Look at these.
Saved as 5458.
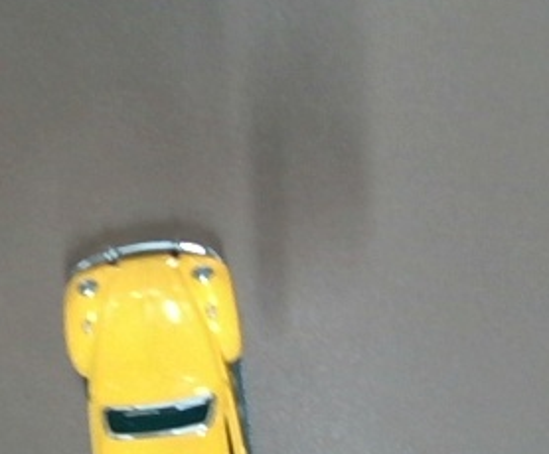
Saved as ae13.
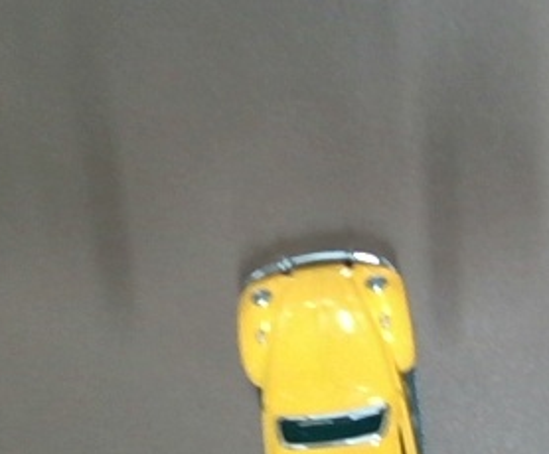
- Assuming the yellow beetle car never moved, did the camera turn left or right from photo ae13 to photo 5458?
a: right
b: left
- a: right
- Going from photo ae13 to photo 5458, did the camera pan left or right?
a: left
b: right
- b: right
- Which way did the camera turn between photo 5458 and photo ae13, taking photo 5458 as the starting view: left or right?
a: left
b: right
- a: left
